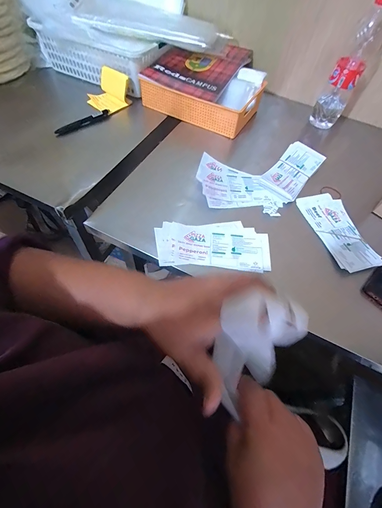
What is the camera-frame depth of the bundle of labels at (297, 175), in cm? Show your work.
Edges: (308, 147), (273, 192)
Actual size across the view ≈ 11.3 cm
Size in the image = √((308 − 273)² + (192 − 147)²) = 57 px
Focal length ≈ 250 px
Depth = focal length × actual size ÷ size in the image = 250 × 11.3 ÷ 57 = 49.6 cm
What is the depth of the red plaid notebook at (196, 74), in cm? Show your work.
Edges: (147, 67), (251, 63)
Actual size across the view ≈ 23.9 cm
Size in the image = √((251 − 147)² + (67 − 63)²) = 104 px
Depth = focal length × actual size ÷ size in the image = 250 × 23.9 ÷ 104 = 57.5 cm
